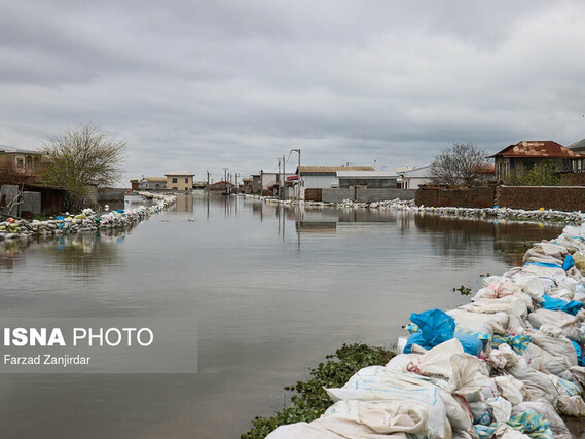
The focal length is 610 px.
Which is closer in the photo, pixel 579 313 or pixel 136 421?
pixel 136 421

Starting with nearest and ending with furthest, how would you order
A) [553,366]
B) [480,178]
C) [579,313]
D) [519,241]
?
1. [553,366]
2. [579,313]
3. [519,241]
4. [480,178]

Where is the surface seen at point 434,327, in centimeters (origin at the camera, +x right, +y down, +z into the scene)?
(119, 91, 515)

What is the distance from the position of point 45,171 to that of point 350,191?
3457 centimetres

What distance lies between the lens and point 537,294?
7.70 metres

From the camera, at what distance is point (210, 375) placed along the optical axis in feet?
18.1

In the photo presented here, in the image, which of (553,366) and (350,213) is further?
(350,213)

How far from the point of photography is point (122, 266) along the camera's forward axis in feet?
41.8

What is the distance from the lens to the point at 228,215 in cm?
3712

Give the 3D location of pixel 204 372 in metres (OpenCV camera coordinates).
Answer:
(-0.80, 1.39, 5.60)

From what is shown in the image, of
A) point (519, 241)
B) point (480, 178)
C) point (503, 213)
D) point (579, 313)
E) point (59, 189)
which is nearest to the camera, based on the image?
point (579, 313)

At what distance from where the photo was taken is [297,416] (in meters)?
4.32

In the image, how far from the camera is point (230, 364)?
5.84 meters

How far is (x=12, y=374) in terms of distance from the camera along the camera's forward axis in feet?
18.0

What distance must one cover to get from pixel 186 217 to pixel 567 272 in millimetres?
26234

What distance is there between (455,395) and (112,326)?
4.53m

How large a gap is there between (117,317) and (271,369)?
9.47ft

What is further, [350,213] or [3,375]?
[350,213]

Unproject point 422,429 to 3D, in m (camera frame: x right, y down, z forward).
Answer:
(0.74, 1.20, 3.52)

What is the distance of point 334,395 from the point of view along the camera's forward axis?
399 cm

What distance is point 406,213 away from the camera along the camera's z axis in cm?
4366

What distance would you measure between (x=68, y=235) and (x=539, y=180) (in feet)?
119

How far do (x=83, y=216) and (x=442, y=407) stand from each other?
21.5 m
